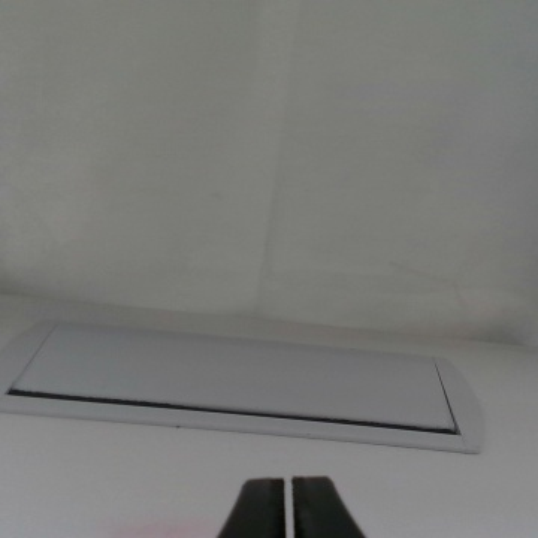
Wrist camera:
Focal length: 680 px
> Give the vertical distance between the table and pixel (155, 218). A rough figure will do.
About 3 inches
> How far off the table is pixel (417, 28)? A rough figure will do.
About 10 inches
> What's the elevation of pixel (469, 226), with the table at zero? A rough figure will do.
About 4 inches
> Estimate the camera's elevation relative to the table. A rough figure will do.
About 11 inches
